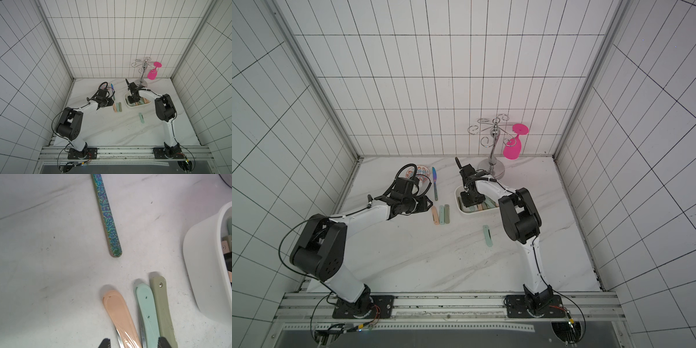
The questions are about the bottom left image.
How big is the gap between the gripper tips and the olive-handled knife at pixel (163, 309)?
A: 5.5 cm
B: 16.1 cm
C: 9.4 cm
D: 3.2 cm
C
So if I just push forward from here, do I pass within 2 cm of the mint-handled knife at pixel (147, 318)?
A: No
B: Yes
A
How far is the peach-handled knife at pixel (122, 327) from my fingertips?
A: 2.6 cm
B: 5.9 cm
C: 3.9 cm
B
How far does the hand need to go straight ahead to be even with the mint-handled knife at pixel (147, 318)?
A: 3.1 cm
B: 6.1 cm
B
